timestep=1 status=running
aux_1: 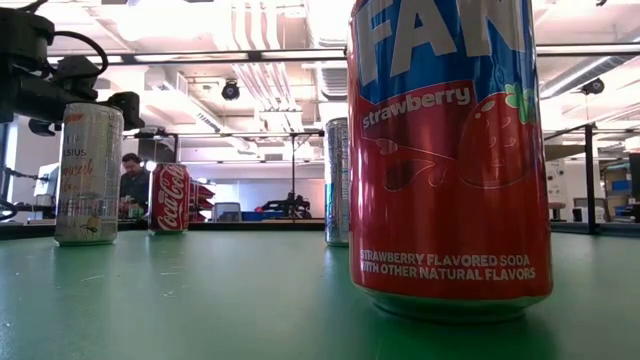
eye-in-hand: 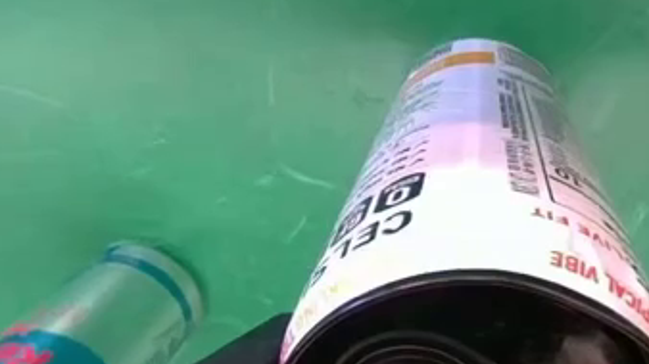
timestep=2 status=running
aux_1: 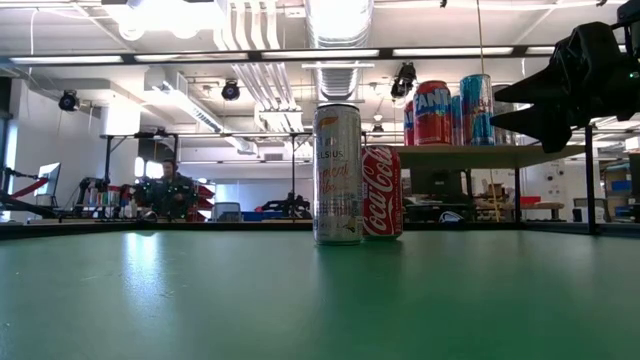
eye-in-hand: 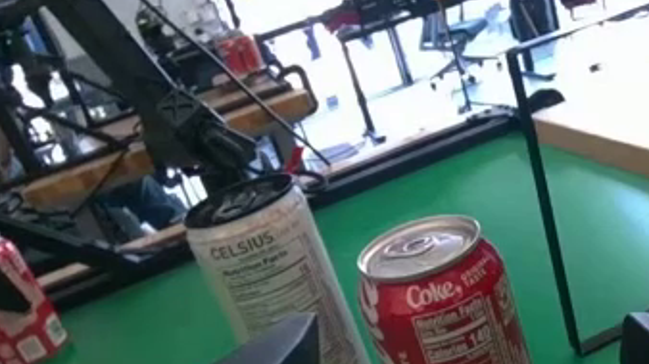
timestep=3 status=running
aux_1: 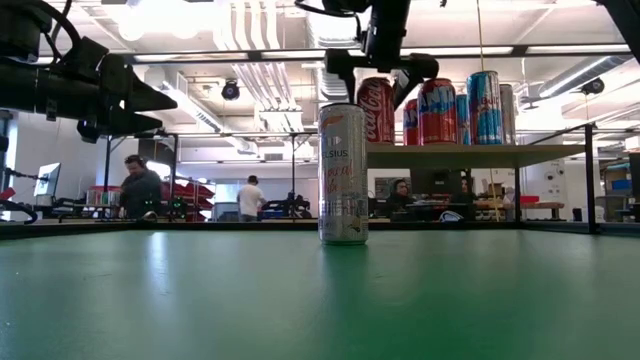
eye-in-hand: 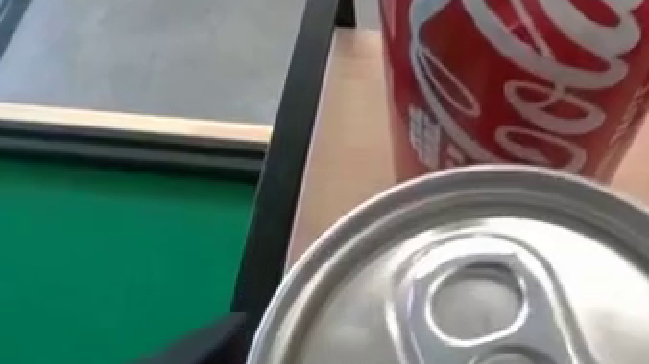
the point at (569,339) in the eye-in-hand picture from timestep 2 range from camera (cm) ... 36.1
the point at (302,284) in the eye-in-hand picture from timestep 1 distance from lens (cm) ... 27.6
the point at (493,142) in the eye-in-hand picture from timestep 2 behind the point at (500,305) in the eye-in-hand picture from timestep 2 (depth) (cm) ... 52.3
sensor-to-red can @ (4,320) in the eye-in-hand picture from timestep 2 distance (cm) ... 61.1
